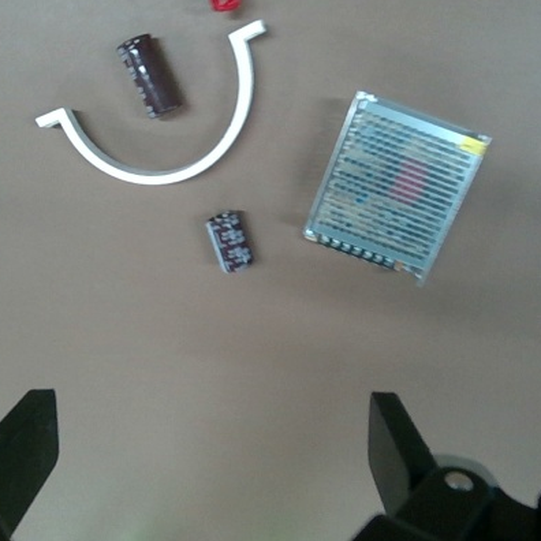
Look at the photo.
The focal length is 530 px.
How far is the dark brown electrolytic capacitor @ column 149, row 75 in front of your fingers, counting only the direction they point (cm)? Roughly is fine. 26
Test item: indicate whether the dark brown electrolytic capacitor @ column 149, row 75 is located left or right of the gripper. left
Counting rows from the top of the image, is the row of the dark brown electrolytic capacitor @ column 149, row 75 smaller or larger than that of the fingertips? Smaller.
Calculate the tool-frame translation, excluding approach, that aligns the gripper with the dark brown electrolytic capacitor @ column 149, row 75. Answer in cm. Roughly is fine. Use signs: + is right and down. [-7, -15]
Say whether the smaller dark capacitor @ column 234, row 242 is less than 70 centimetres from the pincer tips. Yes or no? Yes.
